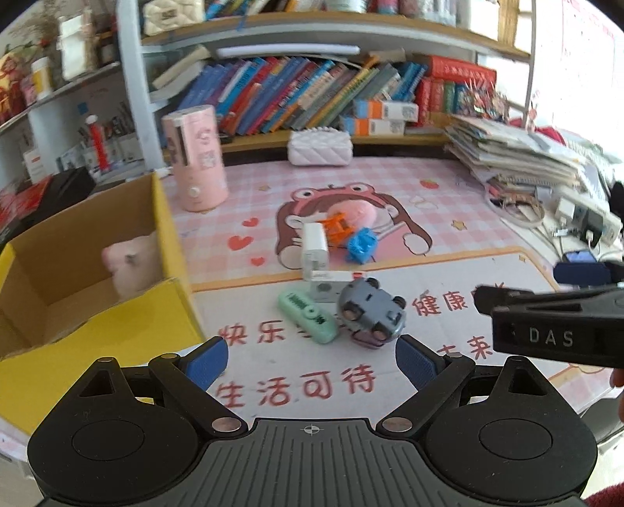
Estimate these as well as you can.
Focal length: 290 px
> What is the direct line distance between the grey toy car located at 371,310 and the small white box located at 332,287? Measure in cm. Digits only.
5.9
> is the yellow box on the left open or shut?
it's open
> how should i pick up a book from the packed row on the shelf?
grip its spine and ease it out slowly so the others don't topple
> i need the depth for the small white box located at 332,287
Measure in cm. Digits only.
28.3
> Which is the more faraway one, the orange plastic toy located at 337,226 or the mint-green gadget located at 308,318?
orange plastic toy
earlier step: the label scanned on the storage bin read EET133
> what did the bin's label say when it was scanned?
the bin's label read EET133.
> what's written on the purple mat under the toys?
the mat is pink and white, not purple, with red chinese characters
